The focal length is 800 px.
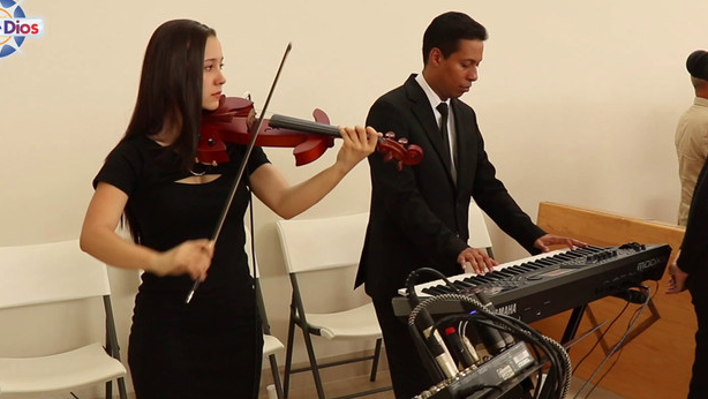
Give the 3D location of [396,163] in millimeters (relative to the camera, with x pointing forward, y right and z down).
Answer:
(2376, 125, -108)

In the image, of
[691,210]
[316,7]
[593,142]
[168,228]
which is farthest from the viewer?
[593,142]

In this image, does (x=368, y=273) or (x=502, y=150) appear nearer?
(x=368, y=273)

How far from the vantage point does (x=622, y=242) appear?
3.43 meters

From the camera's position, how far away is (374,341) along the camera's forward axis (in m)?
4.14

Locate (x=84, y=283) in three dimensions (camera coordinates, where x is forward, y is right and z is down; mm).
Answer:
(3381, -1102, 342)

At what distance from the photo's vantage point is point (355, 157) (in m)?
2.01

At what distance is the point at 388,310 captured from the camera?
7.98ft

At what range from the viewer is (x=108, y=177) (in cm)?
187

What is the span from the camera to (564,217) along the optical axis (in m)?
3.84

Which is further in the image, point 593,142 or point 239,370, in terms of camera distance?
point 593,142

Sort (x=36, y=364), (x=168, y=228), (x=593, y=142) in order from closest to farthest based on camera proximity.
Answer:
(x=168, y=228) < (x=36, y=364) < (x=593, y=142)

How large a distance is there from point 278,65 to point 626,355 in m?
2.04

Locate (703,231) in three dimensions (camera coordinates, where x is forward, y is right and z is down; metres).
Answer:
(2.29, 1.02, 0.09)

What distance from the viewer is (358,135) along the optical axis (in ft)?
6.58

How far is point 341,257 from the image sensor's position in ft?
12.6

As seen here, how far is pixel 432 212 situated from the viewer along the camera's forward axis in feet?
7.92

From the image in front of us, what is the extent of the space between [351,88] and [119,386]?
1728mm

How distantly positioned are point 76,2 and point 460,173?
1.84 meters

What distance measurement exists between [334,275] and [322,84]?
0.94m

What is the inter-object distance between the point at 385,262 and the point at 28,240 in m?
1.74

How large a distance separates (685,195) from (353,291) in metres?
1.67
